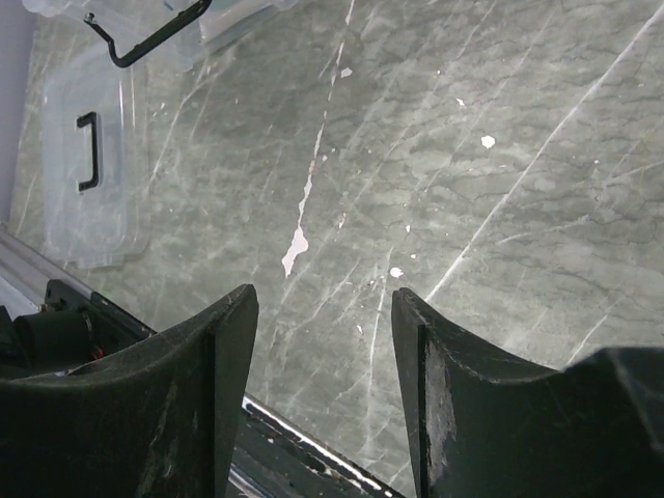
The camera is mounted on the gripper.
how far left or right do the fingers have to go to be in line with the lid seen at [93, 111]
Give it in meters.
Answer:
About 0.250 m to the left, I think.
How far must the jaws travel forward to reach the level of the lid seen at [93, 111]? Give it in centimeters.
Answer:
28.6 cm from the fingertips.
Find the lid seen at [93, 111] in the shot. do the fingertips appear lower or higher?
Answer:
The fingertips are lower in the shot.
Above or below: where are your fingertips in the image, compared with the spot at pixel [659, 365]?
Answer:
In the image, the fingertips are above the spot at pixel [659, 365].
